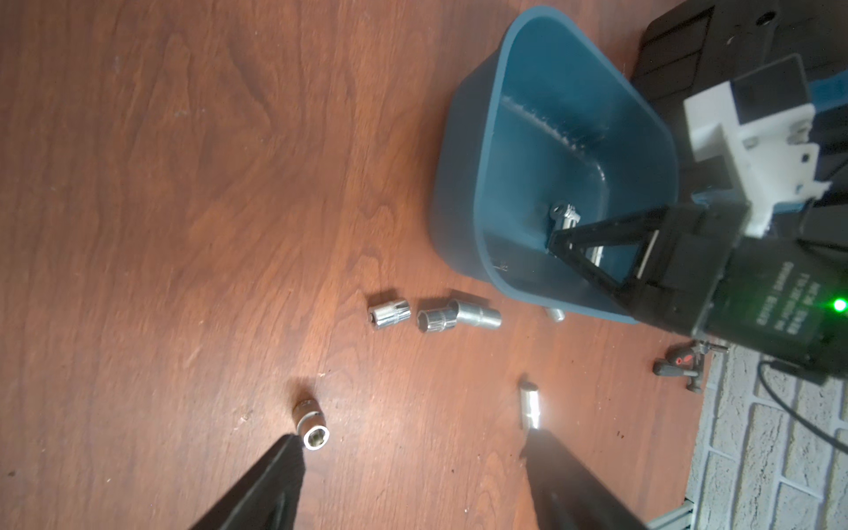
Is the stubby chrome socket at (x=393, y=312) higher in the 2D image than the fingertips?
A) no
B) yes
B
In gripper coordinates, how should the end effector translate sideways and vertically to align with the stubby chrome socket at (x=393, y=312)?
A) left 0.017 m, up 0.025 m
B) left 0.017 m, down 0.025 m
B
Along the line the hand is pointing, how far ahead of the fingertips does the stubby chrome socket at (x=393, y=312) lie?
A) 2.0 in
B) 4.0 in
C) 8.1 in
B
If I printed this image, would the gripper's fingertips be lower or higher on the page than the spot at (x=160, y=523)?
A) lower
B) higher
B
